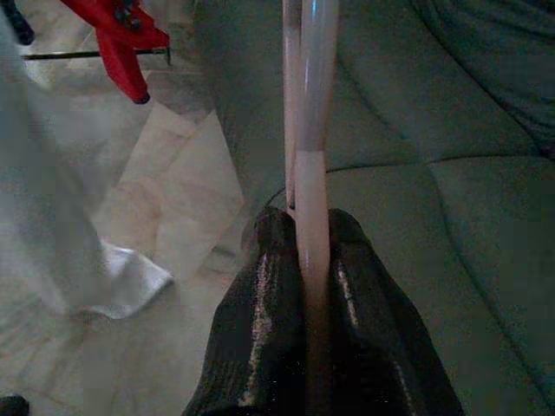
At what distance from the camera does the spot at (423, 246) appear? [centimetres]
About 39.9 cm.
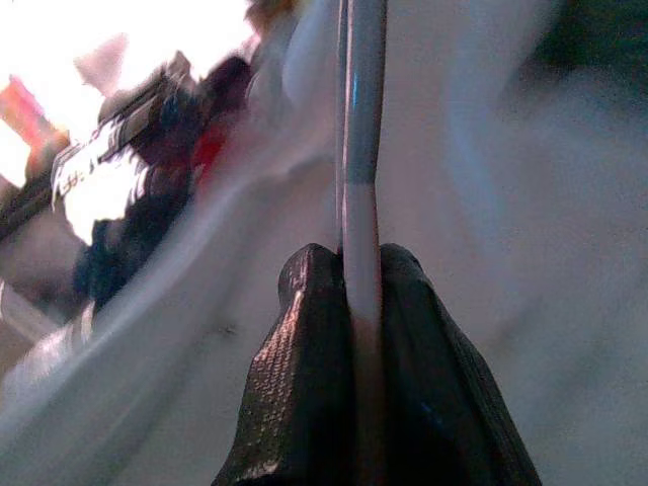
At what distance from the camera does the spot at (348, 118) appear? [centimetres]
About 8.4 cm.
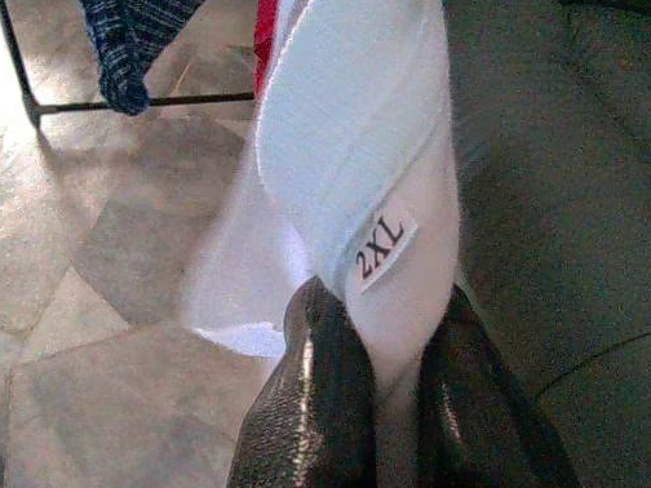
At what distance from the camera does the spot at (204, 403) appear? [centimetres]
About 75.3 cm.
